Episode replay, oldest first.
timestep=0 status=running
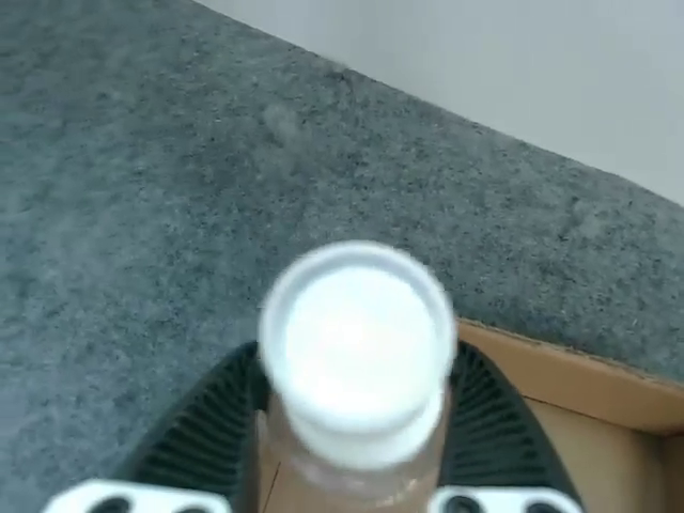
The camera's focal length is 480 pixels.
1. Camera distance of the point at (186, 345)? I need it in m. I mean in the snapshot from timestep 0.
0.198
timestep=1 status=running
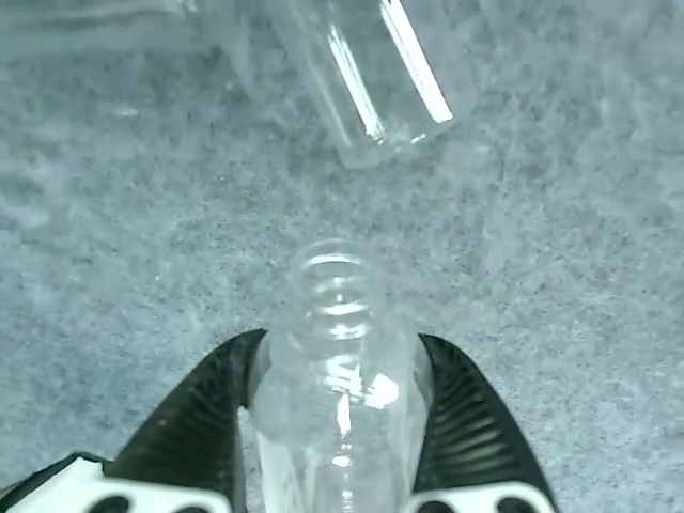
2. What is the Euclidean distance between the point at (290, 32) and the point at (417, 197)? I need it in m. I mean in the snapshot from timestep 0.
0.130
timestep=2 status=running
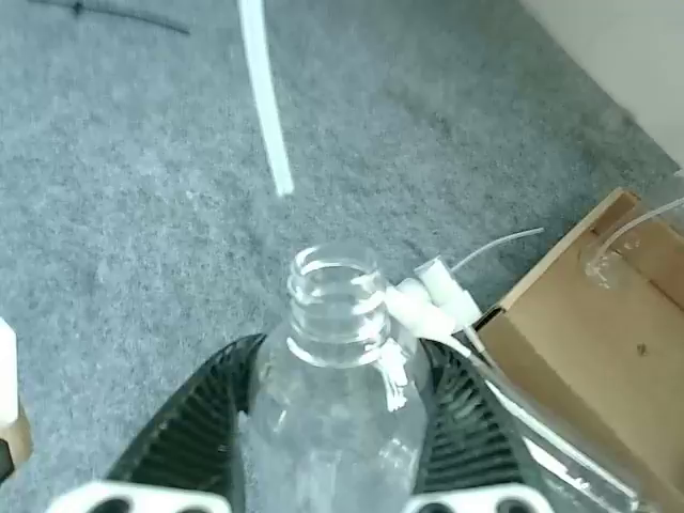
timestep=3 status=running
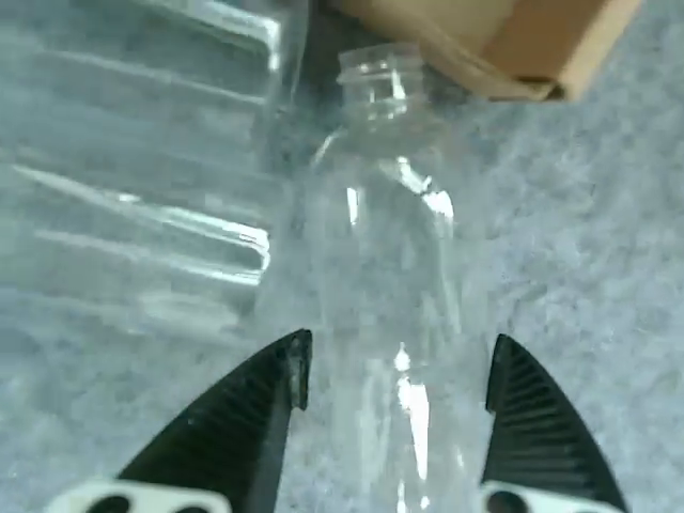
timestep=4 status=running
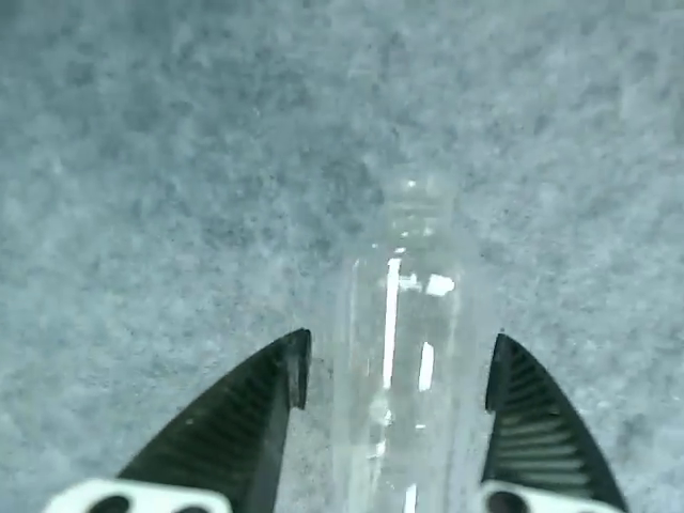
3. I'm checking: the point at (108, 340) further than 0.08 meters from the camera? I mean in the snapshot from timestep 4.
yes
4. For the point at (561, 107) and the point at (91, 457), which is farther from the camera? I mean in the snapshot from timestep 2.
point at (561, 107)
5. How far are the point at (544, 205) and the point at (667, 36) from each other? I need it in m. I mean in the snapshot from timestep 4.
0.052
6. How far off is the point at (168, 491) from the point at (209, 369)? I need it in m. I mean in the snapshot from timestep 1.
0.032
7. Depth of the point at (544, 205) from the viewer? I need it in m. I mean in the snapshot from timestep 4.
0.142
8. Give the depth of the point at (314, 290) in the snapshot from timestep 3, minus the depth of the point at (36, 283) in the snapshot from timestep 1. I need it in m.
-0.031
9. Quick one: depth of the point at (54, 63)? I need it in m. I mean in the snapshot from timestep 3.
0.122
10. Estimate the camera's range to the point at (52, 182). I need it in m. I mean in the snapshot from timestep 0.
0.230
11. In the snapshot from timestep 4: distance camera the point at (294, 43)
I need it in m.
0.127
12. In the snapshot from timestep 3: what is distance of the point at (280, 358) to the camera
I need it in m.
0.110
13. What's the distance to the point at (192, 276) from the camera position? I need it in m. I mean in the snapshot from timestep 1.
0.175
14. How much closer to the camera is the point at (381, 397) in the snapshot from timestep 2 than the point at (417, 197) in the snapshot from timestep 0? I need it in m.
0.139
